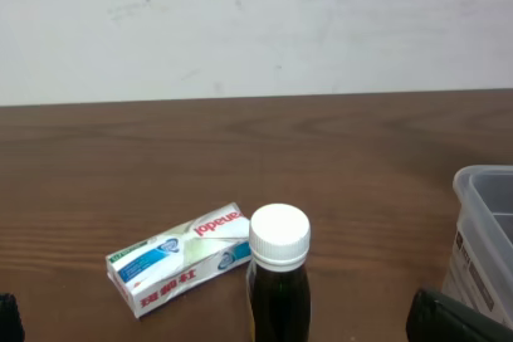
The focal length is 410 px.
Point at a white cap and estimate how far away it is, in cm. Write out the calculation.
Position in the image: (281, 224)
Edge pixels: (279, 204), (279, 270)
Size in pixels = 270 − 204 = 66 px
Actual size ≈ 3.3 cm
Distance from the camera = focal length × actual size / size in pixels = 410 × 3.3 / 66 = 20.5 cm
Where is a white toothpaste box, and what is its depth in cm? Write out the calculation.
Position in the image: (164, 265)
Edge pixels: (169, 230), (196, 284)
Size in pixels = √((196 − 169)² + (284 − 230)²) = 60 px
Actual size ≈ 4.5 cm
Distance from the camera = focal length × actual size / size in pixels = 410 × 4.5 / 60 = 30.8 cm
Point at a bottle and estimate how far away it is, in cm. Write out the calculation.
Position in the image: (278, 289)
Edge pixels: (248, 296), (309, 296)
Size in pixels = 309 − 248 = 61 px
Actual size ≈ 3.1 cm
Distance from the camera = focal length × actual size / size in pixels = 410 × 3.1 / 61 = 20.8 cm
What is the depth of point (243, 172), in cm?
44.3
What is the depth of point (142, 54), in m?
0.60
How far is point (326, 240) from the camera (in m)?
0.34
